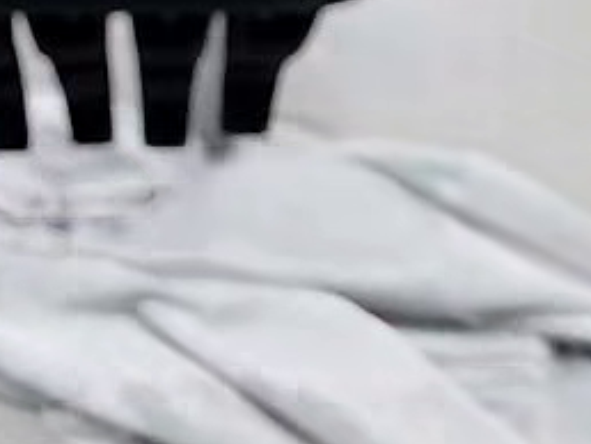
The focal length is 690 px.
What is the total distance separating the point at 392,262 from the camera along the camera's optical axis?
17.19 inches

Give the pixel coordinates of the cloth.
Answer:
(379, 376)

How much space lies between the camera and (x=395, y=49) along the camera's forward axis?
1.388ft

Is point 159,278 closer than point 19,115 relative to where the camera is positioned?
No

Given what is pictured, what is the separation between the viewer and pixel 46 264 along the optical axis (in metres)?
0.422

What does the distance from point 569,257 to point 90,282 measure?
0.285 meters

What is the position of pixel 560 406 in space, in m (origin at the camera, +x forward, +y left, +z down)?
(0.372, -0.122, 0.087)

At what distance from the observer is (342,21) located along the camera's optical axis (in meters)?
0.428

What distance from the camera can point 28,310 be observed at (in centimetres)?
38.4

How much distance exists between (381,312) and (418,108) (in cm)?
12.0

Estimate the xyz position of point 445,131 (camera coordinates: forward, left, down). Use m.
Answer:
(0.423, -0.084, -0.053)

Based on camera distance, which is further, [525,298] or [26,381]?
[525,298]

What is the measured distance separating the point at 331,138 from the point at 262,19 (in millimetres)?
324

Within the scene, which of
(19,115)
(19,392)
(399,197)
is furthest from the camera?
(399,197)

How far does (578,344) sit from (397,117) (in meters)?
0.153

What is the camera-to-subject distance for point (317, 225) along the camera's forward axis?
0.429 meters

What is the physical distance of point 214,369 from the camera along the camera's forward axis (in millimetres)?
362

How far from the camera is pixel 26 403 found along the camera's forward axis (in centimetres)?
32.8
